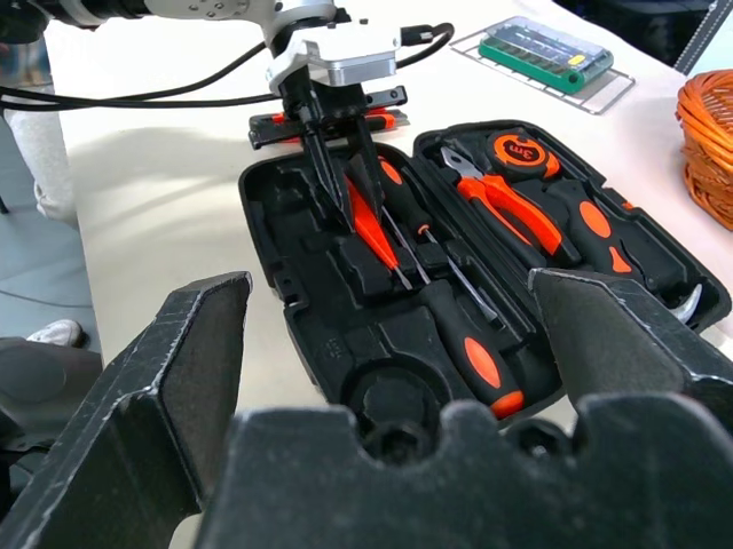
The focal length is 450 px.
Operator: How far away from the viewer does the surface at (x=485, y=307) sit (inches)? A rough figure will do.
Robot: Approximately 11 inches.
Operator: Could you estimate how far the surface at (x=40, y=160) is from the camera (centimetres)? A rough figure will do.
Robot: Somewhere near 84 centimetres.
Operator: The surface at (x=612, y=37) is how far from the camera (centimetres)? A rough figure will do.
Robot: It's 67 centimetres away.
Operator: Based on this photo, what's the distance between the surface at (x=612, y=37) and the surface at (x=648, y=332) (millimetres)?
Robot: Best guess: 786 millimetres.
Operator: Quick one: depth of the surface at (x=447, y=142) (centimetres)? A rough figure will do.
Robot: 40 centimetres, roughly.
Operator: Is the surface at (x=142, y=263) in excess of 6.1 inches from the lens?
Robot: yes
